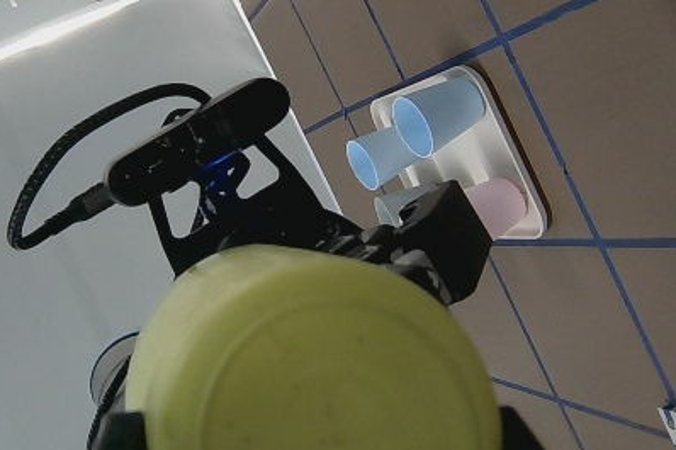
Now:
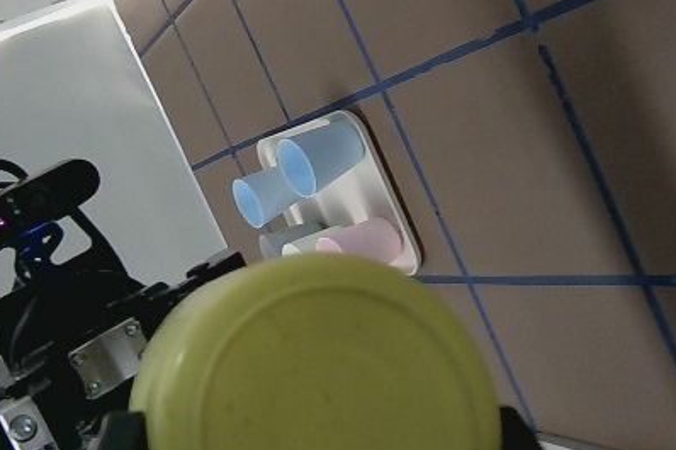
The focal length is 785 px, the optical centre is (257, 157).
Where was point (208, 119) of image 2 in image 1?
[319, 81]
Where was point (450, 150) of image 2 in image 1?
[580, 104]
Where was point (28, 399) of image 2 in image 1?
moved
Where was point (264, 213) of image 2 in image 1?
[378, 174]
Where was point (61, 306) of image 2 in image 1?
moved
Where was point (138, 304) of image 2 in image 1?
moved
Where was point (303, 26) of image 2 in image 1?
out of view
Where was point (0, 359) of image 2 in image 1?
moved
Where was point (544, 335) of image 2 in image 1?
out of view
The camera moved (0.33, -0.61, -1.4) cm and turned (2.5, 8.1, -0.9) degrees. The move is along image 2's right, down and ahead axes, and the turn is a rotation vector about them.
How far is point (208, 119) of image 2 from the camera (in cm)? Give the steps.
Same point in image 1: (319, 81)
Lens distortion: small
With the camera's turn undone = (319, 81) rotated by (-2.5, -8.1, 0.9) degrees = (209, 116)
Parallax in y = 116 - 119 = -3 px, too small to triangulate
Estimated depth ≈ 135.7 cm
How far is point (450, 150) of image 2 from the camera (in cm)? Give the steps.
Same point in image 1: (580, 104)
Lens distortion: small
With the camera's turn undone = (580, 104) rotated by (-2.5, -8.1, 0.9) degrees = (457, 144)
Parallax in x = 457 - 450 = 7 px, too small to triangulate
Estimated depth ≈ 81.4 cm
